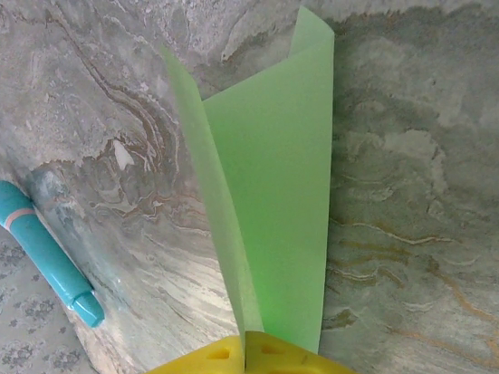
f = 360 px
The lateral and vertical move bringing the gripper in line with the paper at pixel <259, 138> is 0.5 cm right and 4.6 cm up.
The gap from the gripper tips to the cyan-blue stick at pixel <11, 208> is around 43.8 cm.
The axial distance from the jaws to the paper at pixel <259, 138> is 4.5 cm.
